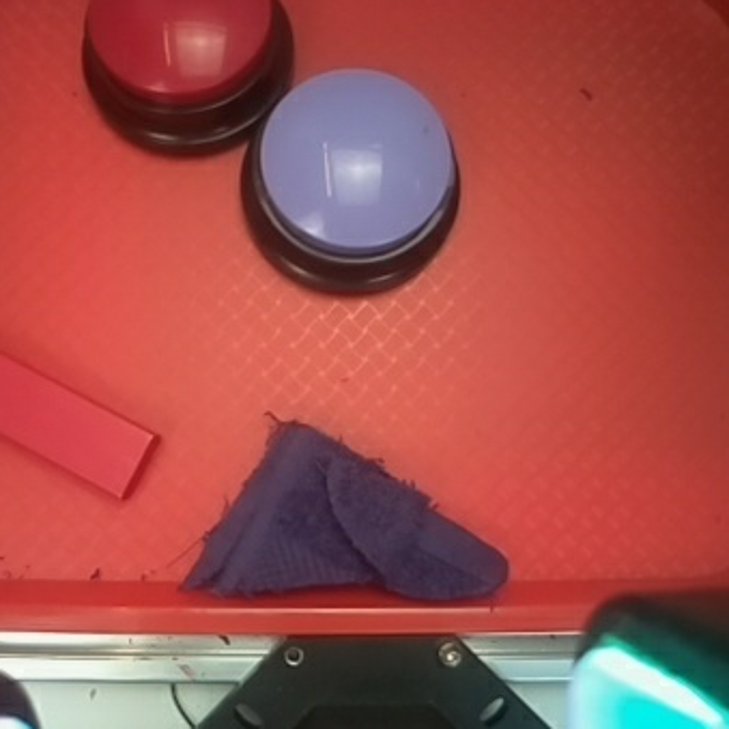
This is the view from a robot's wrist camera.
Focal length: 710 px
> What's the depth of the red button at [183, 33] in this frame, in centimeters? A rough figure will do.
Depth: 26 cm.
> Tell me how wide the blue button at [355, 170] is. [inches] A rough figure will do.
Roughly 3 in.
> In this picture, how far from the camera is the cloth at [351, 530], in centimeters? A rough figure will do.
Around 26 cm.
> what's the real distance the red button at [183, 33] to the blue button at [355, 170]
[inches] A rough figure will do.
3 in
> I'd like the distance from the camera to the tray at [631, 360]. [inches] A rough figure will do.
Looks like 11 in.
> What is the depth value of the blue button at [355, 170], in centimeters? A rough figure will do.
26 cm.
